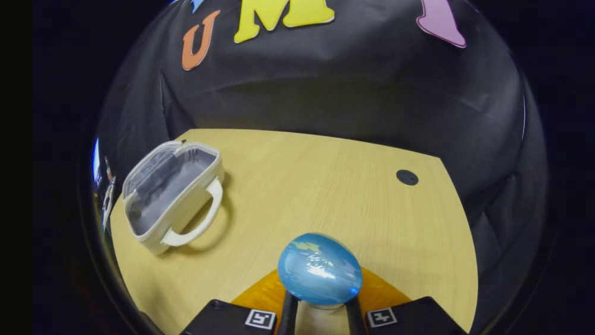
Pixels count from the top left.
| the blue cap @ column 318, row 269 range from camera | 0.079 meters |
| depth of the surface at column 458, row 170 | 0.361 meters |
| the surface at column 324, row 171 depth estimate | 0.386 meters |
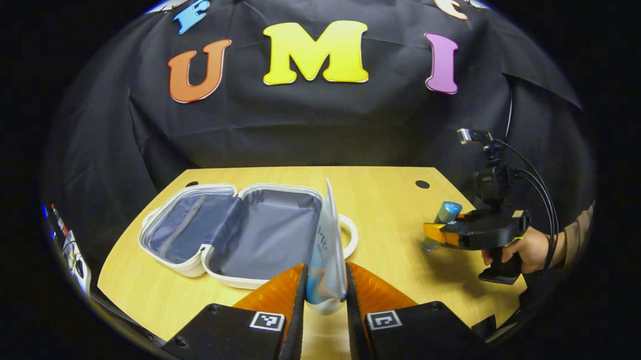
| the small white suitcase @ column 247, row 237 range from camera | 0.394 meters |
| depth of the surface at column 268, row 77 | 0.537 meters |
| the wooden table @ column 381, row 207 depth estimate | 0.504 meters |
